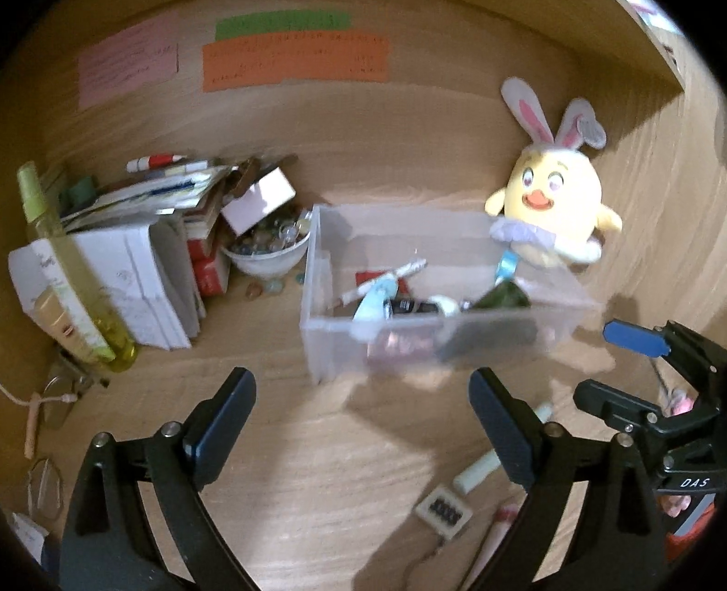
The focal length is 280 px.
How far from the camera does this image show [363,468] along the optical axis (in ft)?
0.57

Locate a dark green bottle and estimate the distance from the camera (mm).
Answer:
[500, 297], 224 mm

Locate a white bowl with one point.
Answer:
(266, 263)

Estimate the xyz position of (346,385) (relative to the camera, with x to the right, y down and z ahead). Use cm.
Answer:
(-1.4, 7.4, 22.4)

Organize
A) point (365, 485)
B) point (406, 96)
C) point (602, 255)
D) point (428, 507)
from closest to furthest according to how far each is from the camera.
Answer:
point (428, 507), point (365, 485), point (406, 96), point (602, 255)

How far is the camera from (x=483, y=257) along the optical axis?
0.35 m

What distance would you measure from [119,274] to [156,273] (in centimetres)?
4.3

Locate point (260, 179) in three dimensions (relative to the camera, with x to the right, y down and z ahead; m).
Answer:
(-0.101, -0.113, 0.246)

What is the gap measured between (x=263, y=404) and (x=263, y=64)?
337 mm

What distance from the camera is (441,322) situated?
0.599ft

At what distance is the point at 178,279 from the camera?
0.692ft

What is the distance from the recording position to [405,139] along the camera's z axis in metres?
0.32

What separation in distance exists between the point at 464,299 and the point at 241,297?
24.8 cm

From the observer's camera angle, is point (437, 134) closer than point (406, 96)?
No

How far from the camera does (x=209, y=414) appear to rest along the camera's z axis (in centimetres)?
7.4

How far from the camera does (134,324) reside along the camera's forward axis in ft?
0.67

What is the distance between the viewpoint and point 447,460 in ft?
0.58

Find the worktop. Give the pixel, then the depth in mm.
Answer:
(294,438), 187 mm

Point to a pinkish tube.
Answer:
(491,538)

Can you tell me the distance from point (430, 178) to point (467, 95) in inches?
5.33

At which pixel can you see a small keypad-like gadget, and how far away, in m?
(443,511), 0.137 m

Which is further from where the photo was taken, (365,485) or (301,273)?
(301,273)

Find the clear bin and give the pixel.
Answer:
(326, 336)
